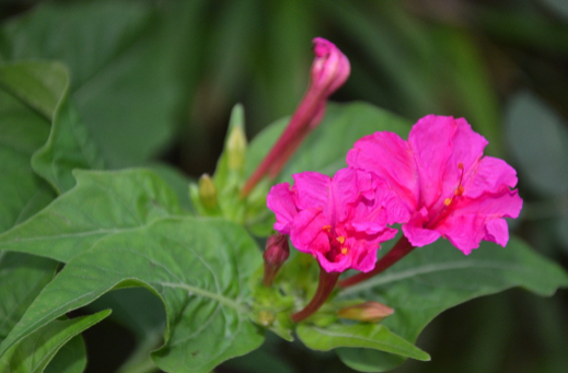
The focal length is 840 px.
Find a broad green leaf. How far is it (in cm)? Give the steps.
Pixel: (449, 284)
Opposite edges: (339, 350), (545, 258)
Size in pixels = √((545 − 339)² + (350 − 258)²) = 226 px
Physical size ≈ 5.1 cm
Depth = focal length × physical size / size in pixels = 840 × 5.1 / 226 = 19.0 cm
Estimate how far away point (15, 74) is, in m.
0.182
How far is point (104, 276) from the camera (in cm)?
14.8
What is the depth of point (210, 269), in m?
0.167
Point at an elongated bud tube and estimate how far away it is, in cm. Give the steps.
Pixel: (306, 109)
Opposite edges: (245, 196), (339, 50)
Size in pixels = √((339 − 245)² + (196 − 50)²) = 174 px
Physical size ≈ 3.7 cm
Depth = focal length × physical size / size in pixels = 840 × 3.7 / 174 = 17.9 cm
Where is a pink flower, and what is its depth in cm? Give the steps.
Pixel: (443, 181)
Opposite edges: (364, 137), (507, 226)
Size in pixels = √((507 − 364)² + (226 − 137)²) = 168 px
Physical size ≈ 3.1 cm
Depth = focal length × physical size / size in pixels = 840 × 3.1 / 168 = 15.5 cm
